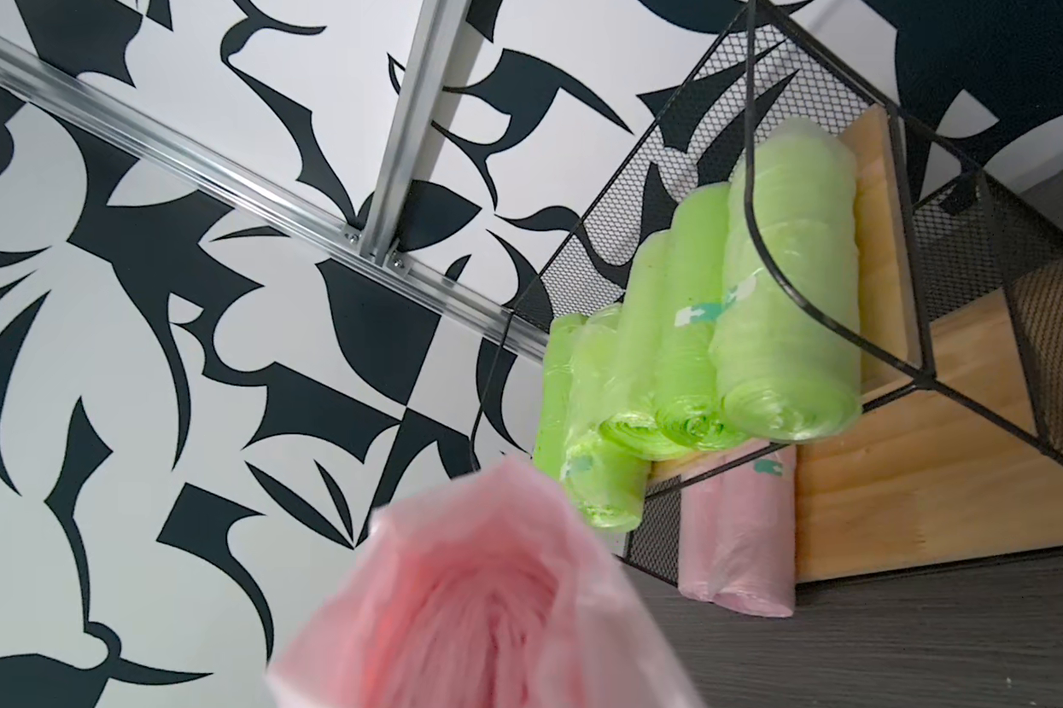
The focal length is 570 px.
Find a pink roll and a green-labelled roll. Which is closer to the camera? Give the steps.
Pink roll: pixel (735, 569), depth ≈ 40.5 cm
Green-labelled roll: pixel (695, 423), depth ≈ 27.5 cm
Depths: 27.5 < 40.5
Closer: green-labelled roll
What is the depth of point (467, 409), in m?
0.71
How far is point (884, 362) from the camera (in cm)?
20.6
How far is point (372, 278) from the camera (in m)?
0.71
